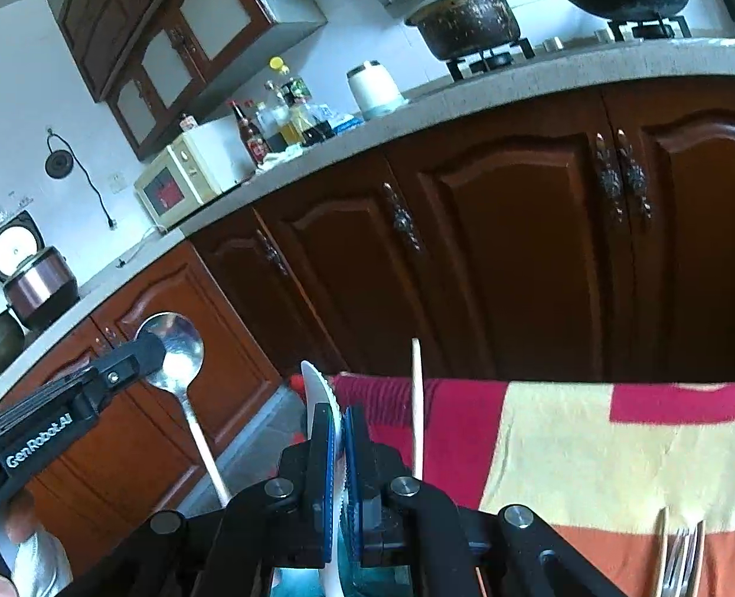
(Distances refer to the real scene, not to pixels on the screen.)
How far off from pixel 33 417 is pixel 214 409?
1202 mm

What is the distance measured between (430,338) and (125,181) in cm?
152.0

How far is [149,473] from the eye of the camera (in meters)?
0.919

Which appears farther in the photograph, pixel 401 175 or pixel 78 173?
pixel 78 173

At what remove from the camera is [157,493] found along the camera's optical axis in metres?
0.928

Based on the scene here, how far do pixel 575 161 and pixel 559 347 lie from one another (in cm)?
38.4

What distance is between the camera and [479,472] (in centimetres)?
27.0

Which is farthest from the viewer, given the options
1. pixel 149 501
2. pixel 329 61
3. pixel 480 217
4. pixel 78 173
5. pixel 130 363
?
pixel 78 173

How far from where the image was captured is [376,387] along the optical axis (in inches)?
14.73

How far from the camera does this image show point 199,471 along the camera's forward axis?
1066 mm

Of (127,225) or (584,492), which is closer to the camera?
(584,492)

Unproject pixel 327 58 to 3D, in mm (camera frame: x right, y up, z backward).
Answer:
(-116, 845, -1069)

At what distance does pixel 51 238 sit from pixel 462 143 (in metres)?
1.562

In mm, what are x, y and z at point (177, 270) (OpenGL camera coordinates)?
(-612, 99, -1067)

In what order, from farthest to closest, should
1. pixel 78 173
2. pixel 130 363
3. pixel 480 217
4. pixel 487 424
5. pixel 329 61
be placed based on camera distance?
1. pixel 78 173
2. pixel 329 61
3. pixel 480 217
4. pixel 487 424
5. pixel 130 363

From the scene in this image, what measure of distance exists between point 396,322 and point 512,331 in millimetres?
286

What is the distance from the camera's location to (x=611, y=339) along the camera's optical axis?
0.605 metres

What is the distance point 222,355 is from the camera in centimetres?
118.3

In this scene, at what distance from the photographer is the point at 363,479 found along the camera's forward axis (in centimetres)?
8.2

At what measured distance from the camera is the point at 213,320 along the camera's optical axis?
115.8 centimetres

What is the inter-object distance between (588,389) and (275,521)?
10.46 inches

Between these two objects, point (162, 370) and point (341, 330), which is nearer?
point (162, 370)

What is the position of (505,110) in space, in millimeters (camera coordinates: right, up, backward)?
(215, 289, -478)
